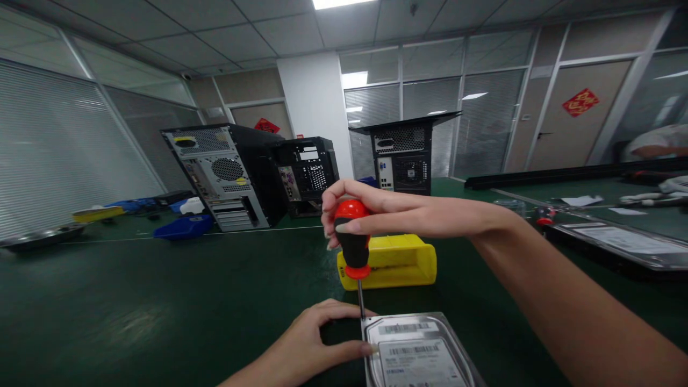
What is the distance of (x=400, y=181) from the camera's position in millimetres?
536

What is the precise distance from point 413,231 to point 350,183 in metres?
0.069

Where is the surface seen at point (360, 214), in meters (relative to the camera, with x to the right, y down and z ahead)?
(0.010, 0.024, 0.139)

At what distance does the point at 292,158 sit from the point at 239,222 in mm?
403

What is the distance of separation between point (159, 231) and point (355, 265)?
76.1 cm

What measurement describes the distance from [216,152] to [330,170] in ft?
1.069

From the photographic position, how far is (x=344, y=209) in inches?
5.52

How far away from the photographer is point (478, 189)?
0.762 metres

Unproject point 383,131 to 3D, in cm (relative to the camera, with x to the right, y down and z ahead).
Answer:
(10.4, -23.6, 48.7)

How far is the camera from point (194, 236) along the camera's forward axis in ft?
1.825

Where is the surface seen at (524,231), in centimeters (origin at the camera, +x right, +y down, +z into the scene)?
(11.6, 3.4, 11.0)

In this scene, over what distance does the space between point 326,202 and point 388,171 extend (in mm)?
437

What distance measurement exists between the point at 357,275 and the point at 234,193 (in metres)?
0.522

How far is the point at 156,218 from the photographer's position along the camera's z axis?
34.35 inches

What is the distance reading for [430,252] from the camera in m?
0.252

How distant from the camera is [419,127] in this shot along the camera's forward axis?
0.458 metres

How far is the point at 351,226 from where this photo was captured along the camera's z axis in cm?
12.6

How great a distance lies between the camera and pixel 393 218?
108 mm
